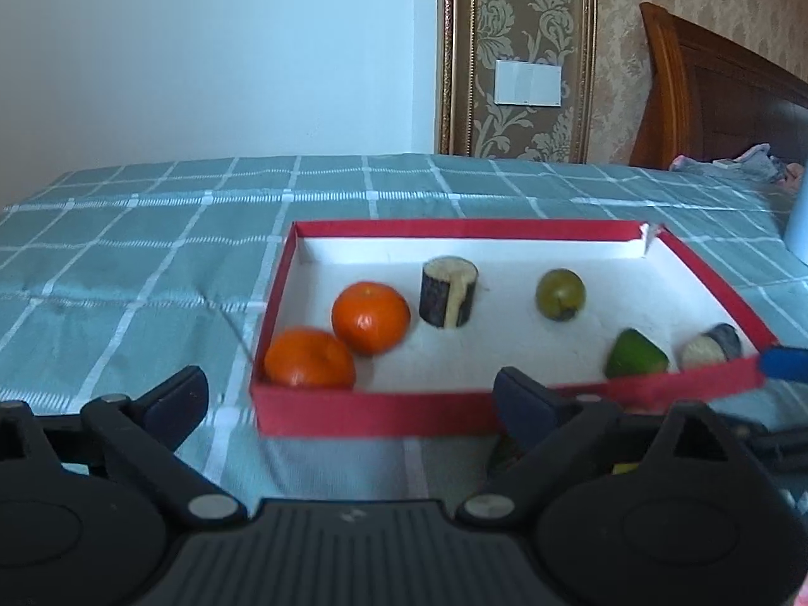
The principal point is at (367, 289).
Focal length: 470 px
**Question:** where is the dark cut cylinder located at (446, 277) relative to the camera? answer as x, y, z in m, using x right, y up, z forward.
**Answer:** (0.056, -0.012, 0.272)

